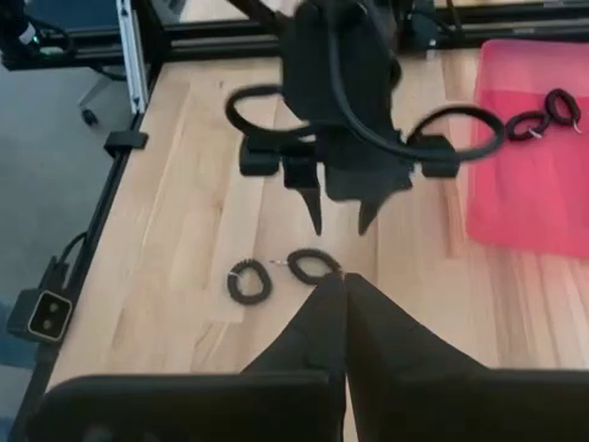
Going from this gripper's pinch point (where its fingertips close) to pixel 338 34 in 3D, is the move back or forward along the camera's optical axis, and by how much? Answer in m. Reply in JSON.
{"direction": "forward", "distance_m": 0.100}

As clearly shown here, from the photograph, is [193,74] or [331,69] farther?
[193,74]

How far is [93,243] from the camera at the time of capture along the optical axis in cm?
49.0

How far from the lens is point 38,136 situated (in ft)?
6.018

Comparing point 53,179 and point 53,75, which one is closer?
point 53,179

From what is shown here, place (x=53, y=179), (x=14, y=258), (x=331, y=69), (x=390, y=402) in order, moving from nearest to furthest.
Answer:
(x=390, y=402), (x=331, y=69), (x=14, y=258), (x=53, y=179)

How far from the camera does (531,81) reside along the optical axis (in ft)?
1.672

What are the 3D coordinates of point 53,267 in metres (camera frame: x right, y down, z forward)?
(-0.265, 0.051, 0.440)

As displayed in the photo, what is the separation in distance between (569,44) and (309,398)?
0.590m

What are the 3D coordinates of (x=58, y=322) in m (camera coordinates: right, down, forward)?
(-0.249, 0.107, 0.422)

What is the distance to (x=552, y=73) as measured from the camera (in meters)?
0.497

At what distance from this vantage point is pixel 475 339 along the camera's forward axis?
1.230 feet

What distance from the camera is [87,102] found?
1.859m

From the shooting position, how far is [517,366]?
0.358 metres

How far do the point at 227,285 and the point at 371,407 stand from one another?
0.370 metres

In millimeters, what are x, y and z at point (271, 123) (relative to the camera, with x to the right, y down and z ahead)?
(-31, -134, 549)

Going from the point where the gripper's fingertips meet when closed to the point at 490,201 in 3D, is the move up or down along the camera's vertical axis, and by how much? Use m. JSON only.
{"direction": "up", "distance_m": 0.041}

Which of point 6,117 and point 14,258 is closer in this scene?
point 14,258

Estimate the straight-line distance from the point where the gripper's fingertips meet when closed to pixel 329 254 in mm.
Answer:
333

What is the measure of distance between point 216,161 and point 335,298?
1.530 feet

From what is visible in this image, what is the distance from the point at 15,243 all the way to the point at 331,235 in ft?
5.133

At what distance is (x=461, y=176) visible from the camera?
0.466 m

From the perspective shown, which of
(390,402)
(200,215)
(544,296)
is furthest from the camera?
(200,215)

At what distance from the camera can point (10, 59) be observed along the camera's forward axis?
672 millimetres

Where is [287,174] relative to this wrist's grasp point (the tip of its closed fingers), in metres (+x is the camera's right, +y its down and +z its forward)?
(-0.019, -0.058, 0.224)

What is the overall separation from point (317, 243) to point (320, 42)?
266 millimetres

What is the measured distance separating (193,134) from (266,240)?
206 millimetres
